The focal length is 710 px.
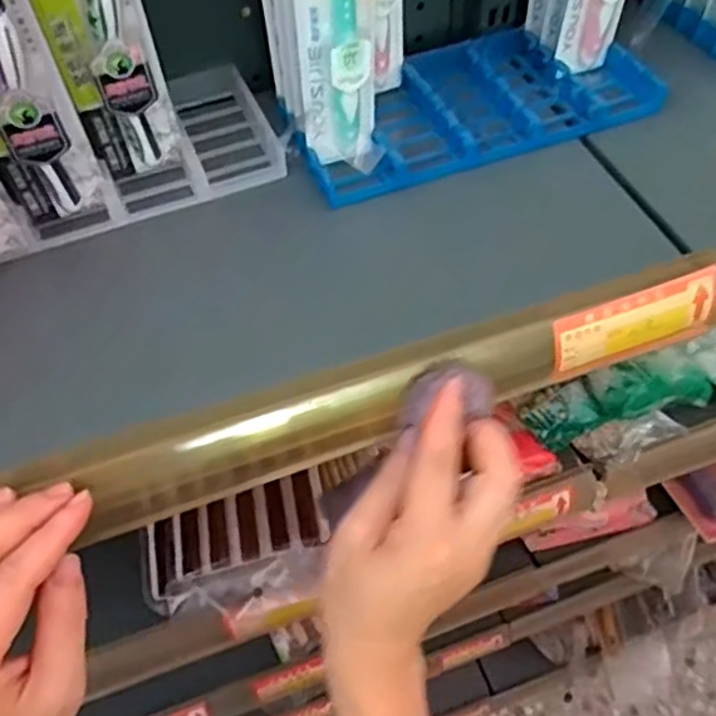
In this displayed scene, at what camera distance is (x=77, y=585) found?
313 millimetres

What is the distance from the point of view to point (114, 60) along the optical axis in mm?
375

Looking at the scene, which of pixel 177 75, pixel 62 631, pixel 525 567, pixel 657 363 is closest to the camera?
pixel 62 631

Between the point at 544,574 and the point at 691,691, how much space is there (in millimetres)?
791

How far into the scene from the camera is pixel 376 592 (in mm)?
329

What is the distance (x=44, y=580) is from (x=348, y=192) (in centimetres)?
26.9

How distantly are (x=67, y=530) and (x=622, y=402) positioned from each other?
407mm

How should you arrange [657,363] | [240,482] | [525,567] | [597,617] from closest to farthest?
1. [240,482]
2. [657,363]
3. [525,567]
4. [597,617]

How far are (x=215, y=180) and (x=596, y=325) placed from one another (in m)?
0.247

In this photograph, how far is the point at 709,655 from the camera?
138.8 centimetres

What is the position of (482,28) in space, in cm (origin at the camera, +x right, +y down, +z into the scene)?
(9.1, -23.9, 51.7)

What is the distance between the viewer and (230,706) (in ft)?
2.425

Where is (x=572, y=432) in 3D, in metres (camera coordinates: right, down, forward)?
(0.176, 0.061, 0.587)

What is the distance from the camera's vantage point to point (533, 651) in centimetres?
122.3

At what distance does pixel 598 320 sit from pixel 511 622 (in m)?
0.760

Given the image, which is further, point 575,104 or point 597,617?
point 597,617

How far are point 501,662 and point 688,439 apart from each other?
30.06 inches

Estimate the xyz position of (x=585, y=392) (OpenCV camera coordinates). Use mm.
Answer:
(183, 28, 573)

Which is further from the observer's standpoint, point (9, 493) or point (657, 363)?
point (657, 363)

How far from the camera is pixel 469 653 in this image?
3.317ft

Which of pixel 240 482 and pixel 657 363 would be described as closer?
pixel 240 482

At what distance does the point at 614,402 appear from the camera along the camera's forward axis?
0.547m

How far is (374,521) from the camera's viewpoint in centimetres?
34.2
